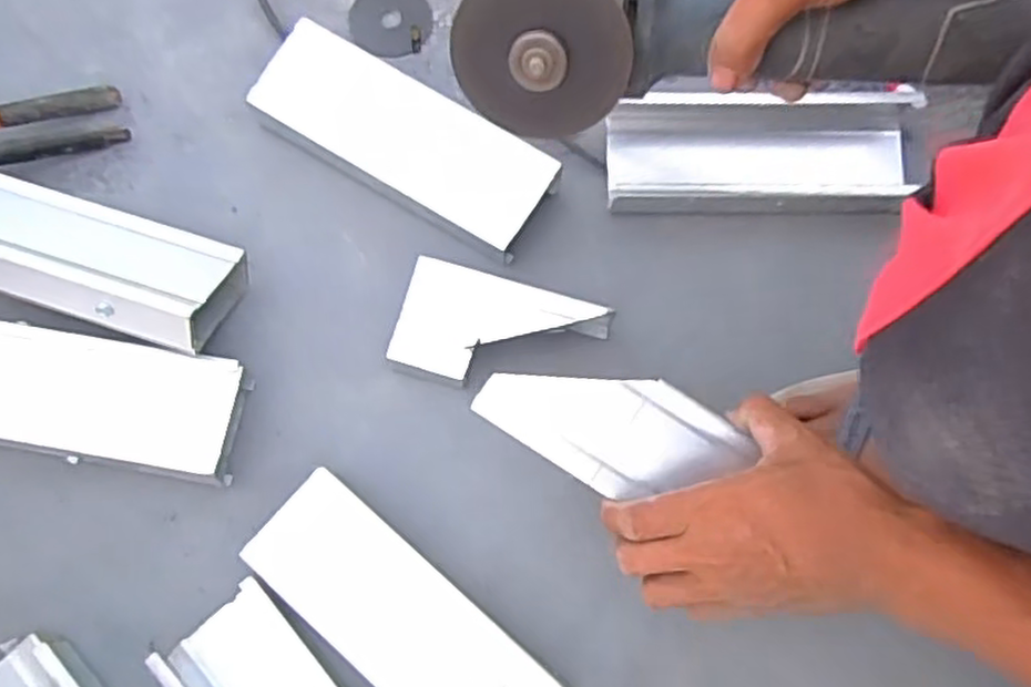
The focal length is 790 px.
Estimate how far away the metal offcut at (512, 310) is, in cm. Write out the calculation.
Endpoints: (410, 278), (608, 335)
Actual size ≈ 13.9 cm
Size in pixels = √((608 - 410)² + (335 - 278)²) = 206 px
Depth = focal length · actual size / size in pixels = 790 · 13.9 / 206 = 53.3 cm
